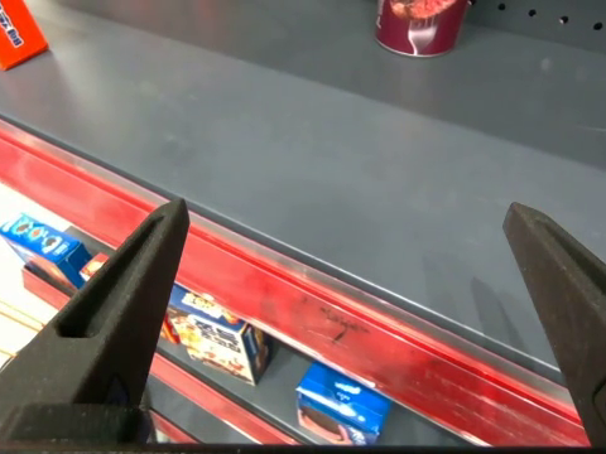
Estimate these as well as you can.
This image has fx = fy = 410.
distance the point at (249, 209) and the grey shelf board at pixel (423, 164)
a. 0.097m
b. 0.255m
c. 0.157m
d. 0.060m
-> a
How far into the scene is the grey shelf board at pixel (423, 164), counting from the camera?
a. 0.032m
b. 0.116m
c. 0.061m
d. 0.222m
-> d
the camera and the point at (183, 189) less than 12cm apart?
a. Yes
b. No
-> b
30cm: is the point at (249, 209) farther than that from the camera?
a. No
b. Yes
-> a
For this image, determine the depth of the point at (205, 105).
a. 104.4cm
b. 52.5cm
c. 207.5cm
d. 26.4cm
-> d
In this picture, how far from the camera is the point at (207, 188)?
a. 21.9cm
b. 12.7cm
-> a
